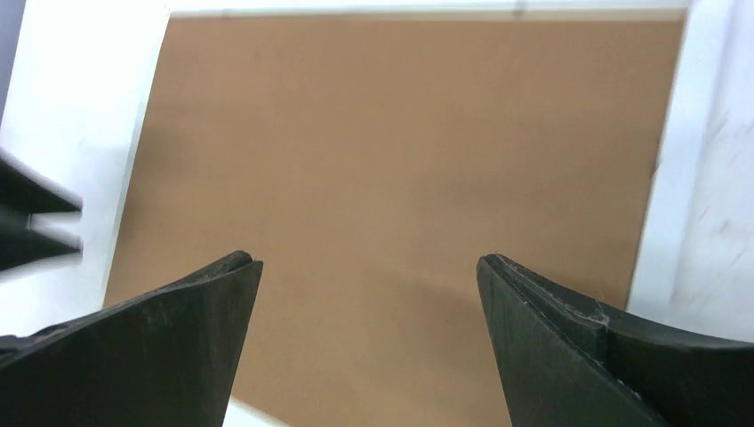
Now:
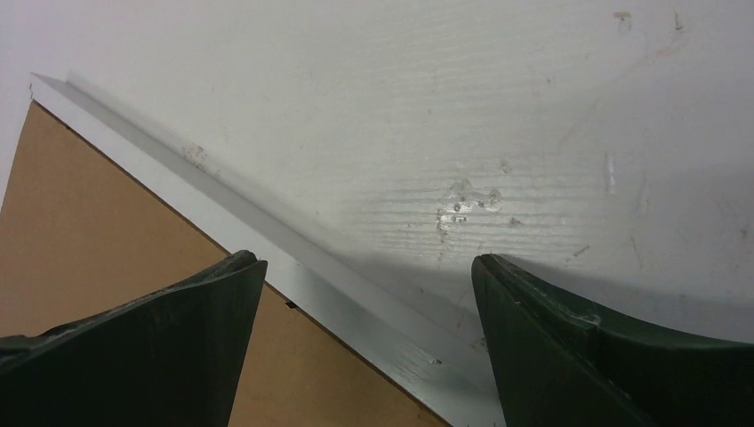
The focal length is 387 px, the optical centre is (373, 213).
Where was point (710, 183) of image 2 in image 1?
out of view
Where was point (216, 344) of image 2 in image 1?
on the gripper
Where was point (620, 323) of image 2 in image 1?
on the gripper
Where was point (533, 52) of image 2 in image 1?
out of view
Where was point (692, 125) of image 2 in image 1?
out of view
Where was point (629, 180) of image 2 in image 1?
out of view
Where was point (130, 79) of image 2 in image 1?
out of view
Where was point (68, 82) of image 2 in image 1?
out of view
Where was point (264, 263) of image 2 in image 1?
on the gripper
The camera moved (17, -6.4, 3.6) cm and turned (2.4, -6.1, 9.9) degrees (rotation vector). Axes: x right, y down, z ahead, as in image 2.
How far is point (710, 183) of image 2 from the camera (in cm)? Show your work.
Same point in image 1: out of view, so can't triangulate
Estimated depth ≈ 11.8 cm
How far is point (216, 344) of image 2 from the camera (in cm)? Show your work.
Same point in image 1: it moves with the camera, so can't triangulate
Estimated depth ≈ 10.7 cm
